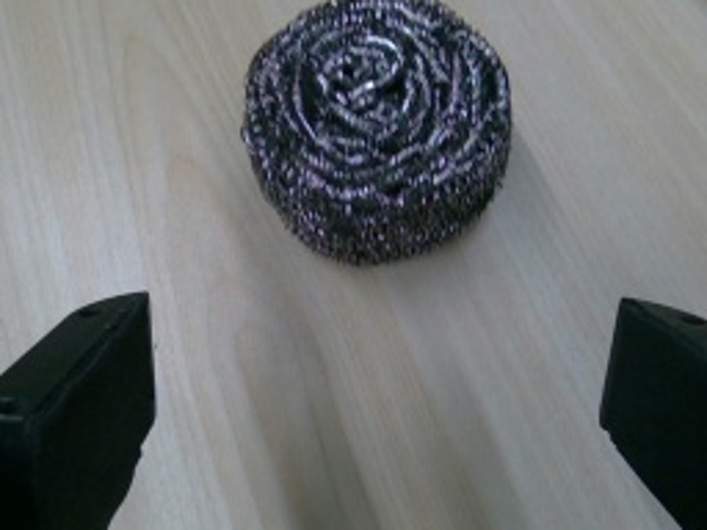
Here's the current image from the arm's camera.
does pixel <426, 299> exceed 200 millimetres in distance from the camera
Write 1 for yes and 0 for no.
0
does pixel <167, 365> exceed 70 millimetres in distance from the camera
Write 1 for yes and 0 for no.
1
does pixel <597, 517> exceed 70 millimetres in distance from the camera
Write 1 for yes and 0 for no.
1
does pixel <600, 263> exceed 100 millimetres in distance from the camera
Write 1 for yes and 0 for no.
1
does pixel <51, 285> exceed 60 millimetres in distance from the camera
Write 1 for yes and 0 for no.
1
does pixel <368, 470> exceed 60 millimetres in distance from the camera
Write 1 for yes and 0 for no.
1
